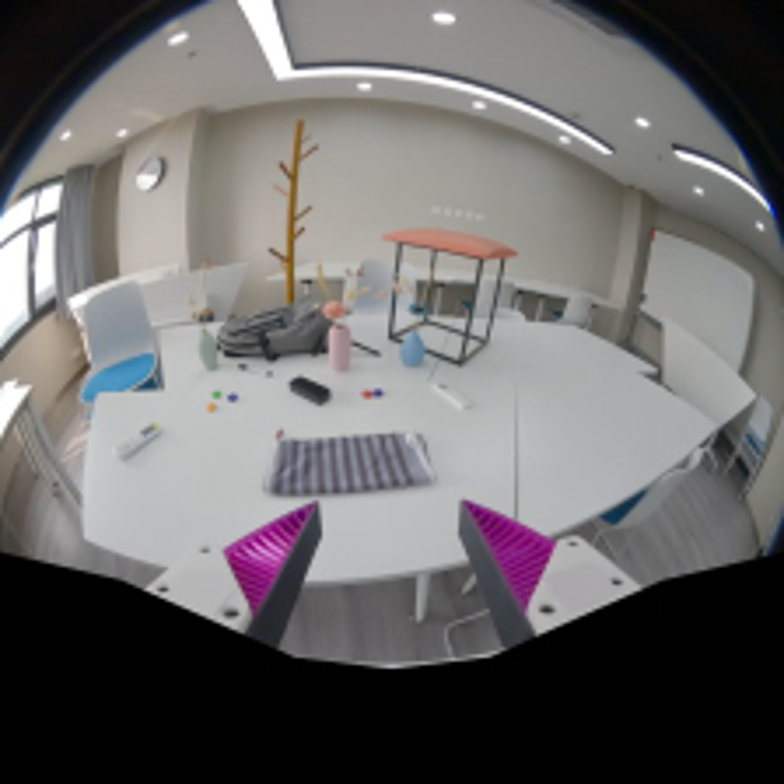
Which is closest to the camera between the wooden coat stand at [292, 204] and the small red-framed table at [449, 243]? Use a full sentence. Between the wooden coat stand at [292, 204] and the small red-framed table at [449, 243], the lens is nearest to the small red-framed table.
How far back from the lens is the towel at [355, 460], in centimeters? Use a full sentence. The towel at [355, 460] lies at roughly 67.0 cm from the camera.
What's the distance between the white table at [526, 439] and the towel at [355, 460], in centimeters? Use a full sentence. As the crow flies, the white table at [526, 439] to the towel at [355, 460] is 47.7 cm.
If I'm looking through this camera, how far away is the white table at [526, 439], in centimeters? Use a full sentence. Relative to the camera, the white table at [526, 439] sits at a depth of 79.6 cm.
